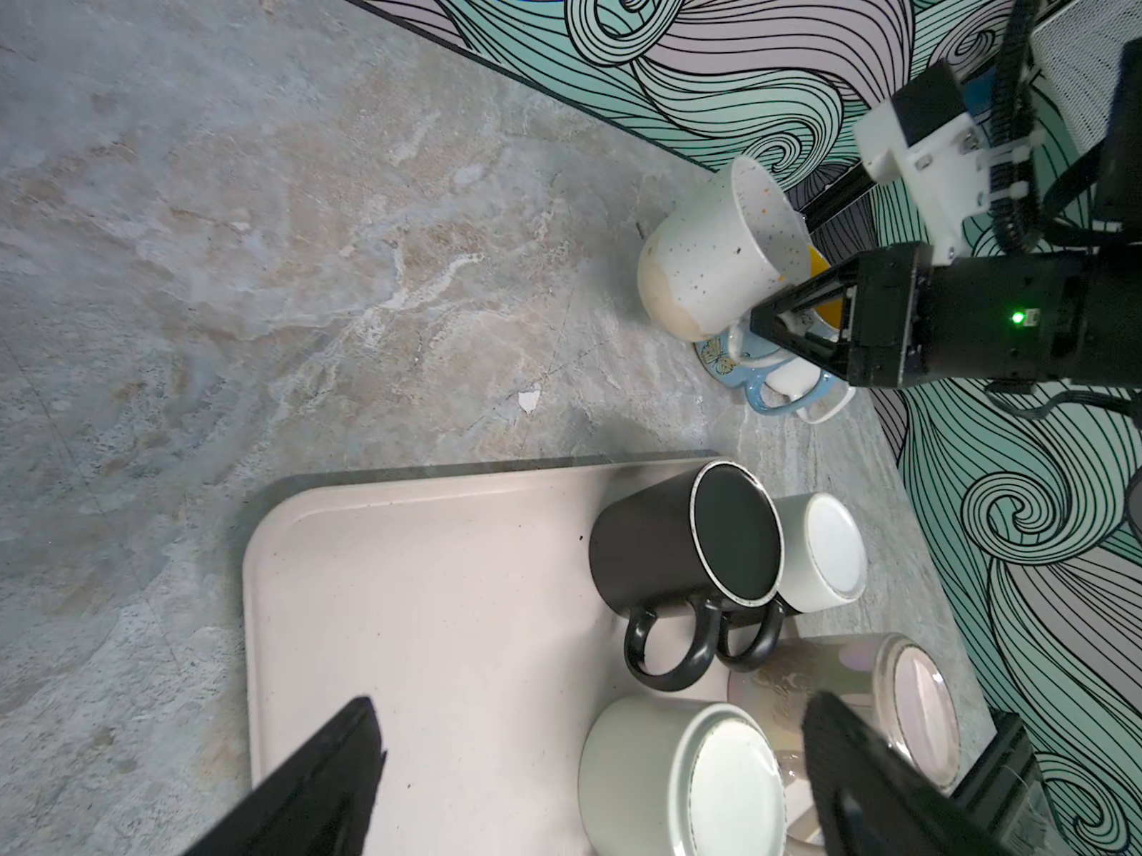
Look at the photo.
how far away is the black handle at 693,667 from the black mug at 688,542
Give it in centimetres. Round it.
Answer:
6
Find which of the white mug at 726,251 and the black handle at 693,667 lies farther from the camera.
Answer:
white mug
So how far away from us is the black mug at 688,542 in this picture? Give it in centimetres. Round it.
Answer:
26
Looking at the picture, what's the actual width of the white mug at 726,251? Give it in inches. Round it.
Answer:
3
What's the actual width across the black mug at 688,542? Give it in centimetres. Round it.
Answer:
11
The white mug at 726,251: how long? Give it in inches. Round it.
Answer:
5
